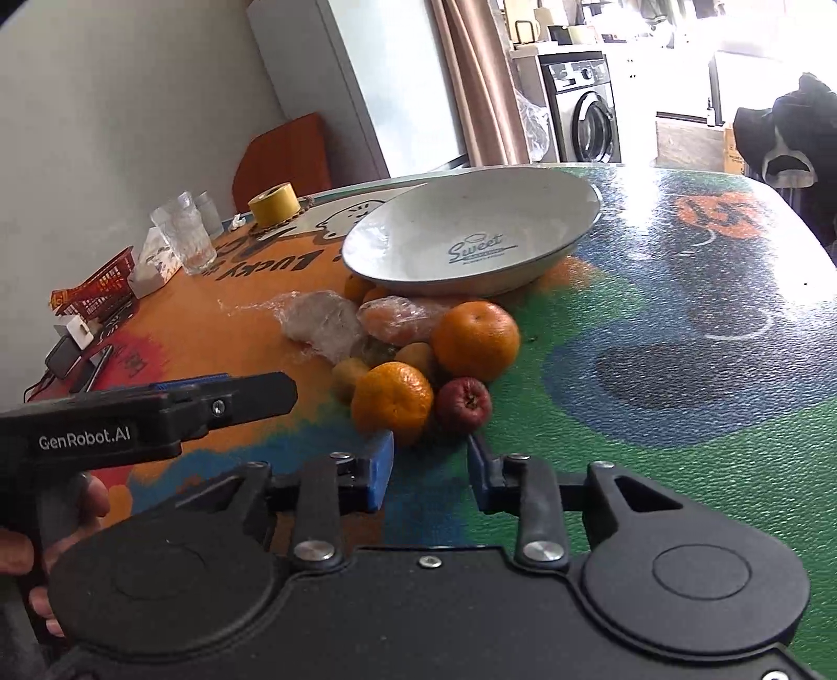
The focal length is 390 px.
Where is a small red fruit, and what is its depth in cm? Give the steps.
Position in the image: (464, 406)
Endpoints: (434, 406), (491, 406)
Apparent span = 491 - 434 = 57 px
Actual span: about 2.6 cm
Depth = focal length * actual span / apparent span = 390 * 2.6 / 57 = 17.8 cm
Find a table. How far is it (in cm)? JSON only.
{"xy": [680, 419], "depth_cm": 14.9}
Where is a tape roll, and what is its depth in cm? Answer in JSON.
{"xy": [273, 204], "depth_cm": 56.9}
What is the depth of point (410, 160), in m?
1.064
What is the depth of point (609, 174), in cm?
38.5
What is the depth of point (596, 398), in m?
0.175
